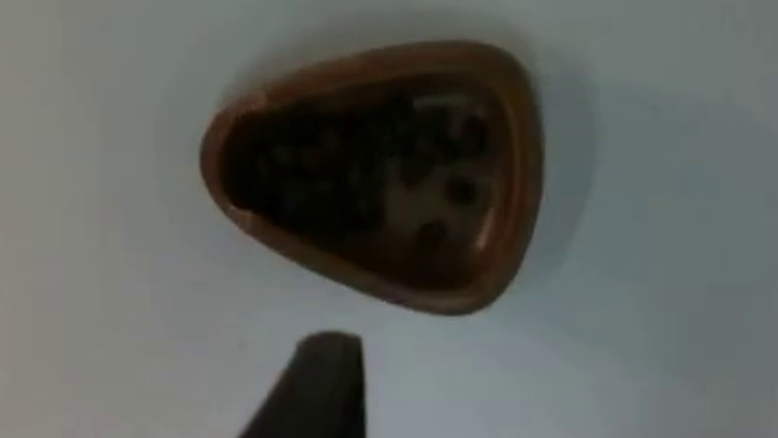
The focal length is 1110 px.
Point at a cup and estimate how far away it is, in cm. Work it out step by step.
Position in the image: (379, 173)
Endpoints: (202, 177), (542, 177)
Apparent size = 542 - 202 = 340 px
Actual size ≈ 9.3 cm
Distance from the camera = focal length × actual size / apparent size = 1110 × 9.3 / 340 = 30.4 cm
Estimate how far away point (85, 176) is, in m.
0.33
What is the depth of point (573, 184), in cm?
32.2
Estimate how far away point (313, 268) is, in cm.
30.3
